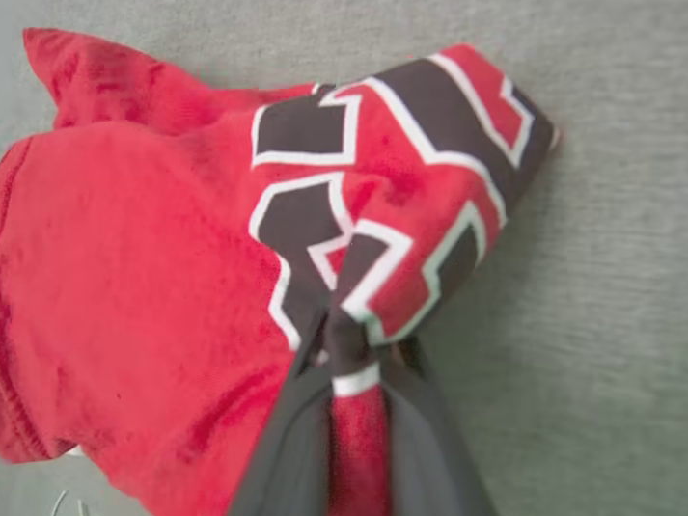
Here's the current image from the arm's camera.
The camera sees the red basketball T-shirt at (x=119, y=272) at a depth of 14.8 cm.
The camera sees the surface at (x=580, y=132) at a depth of 11.5 cm.
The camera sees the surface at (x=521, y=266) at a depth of 12.0 cm.
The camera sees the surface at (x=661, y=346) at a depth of 10.2 cm.
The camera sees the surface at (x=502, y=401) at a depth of 12.0 cm.
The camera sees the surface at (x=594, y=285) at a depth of 11.0 cm.
